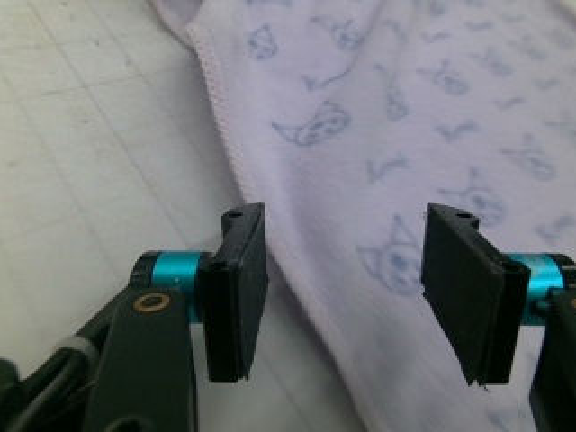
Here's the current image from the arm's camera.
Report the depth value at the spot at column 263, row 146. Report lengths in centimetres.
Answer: 12.4 cm
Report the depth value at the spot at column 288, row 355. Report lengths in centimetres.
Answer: 10.4 cm
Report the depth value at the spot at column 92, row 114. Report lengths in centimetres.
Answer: 13.0 cm
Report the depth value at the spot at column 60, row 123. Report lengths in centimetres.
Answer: 12.5 cm
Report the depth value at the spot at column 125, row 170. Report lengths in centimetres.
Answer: 12.2 cm
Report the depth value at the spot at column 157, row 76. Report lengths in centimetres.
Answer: 14.8 cm
